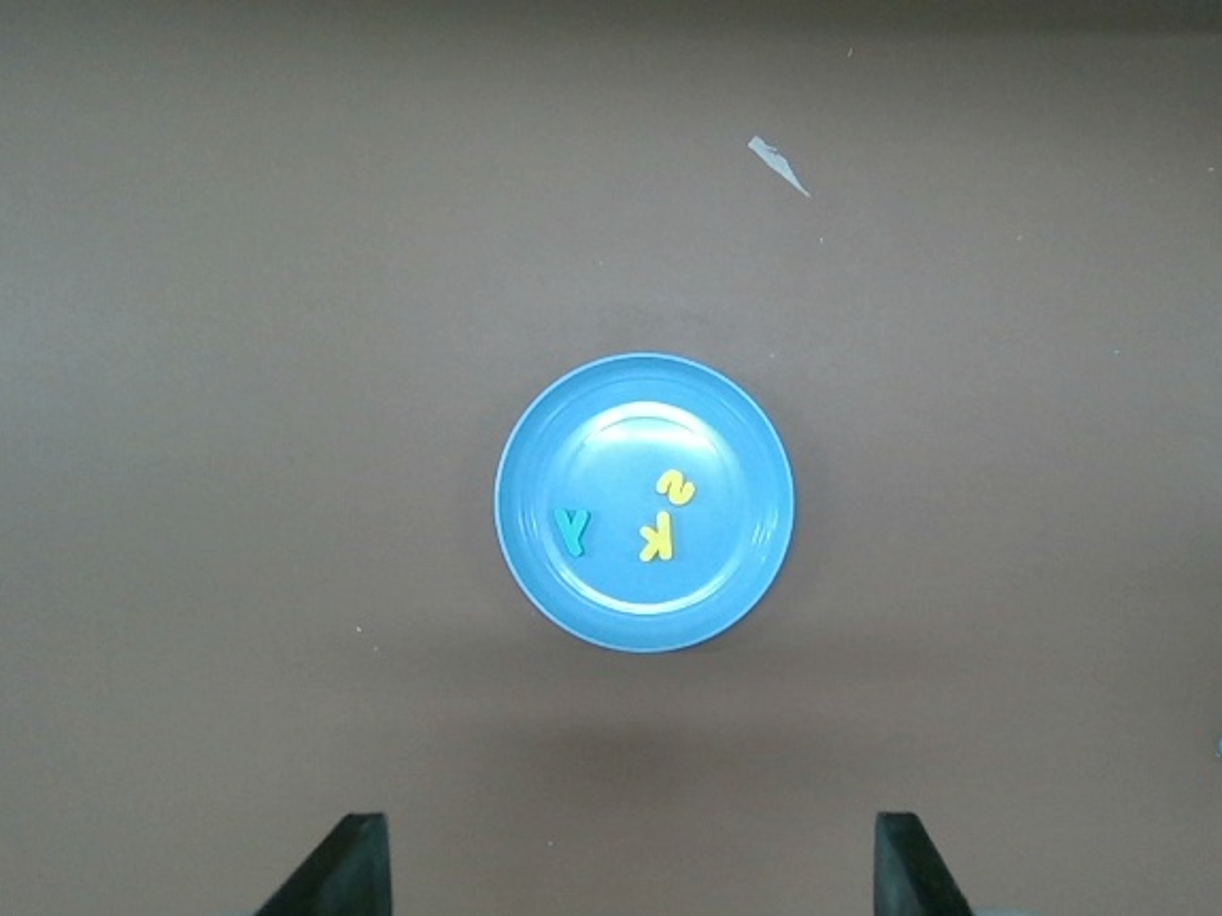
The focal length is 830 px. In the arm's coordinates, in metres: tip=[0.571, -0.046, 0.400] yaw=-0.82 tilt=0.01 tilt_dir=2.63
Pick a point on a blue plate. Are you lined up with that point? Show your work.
Blue plate: at (645, 479)
Where the gripper would land: (677, 557)
Offset right in the picture ≈ -0.021 m
Offset up in the picture ≈ 0.054 m
Picture right, in the arm's axes = (cos(yaw), sin(yaw)) = (cos(-0.82), sin(-0.82)) = (0.682, -0.731)
Picture up, in the arm's axes = (-sin(yaw), cos(yaw)) = (0.731, 0.682)
Move = offset right × picture right + offset up × picture up = -0.021 × (0.682, -0.731) + 0.054 × (0.731, 0.682) = (0.025, 0.052) m
Target = tip + move = (0.571, -0.046) + (0.025, 0.052) = (0.596, 0.006) m
Length of the move = √(0.025² + 0.052²) = 0.058 m
Lined up (within 0.02 m)? 0.058 ≥ 0.02, so no
